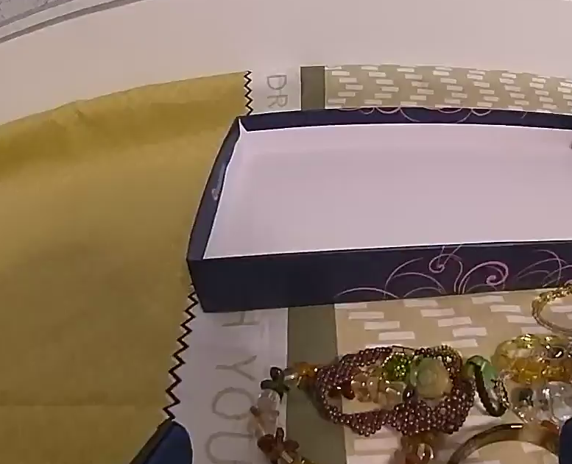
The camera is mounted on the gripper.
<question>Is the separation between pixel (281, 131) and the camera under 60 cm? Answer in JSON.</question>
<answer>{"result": true}</answer>
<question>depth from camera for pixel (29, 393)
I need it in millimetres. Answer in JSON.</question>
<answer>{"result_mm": 188}</answer>
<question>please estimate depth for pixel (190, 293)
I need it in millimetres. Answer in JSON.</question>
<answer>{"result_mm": 234}</answer>
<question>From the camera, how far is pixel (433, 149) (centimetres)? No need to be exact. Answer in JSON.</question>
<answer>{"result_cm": 34}</answer>
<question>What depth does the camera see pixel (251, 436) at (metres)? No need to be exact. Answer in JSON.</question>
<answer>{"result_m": 0.16}</answer>
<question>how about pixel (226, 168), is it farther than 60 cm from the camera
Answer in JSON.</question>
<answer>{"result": false}</answer>
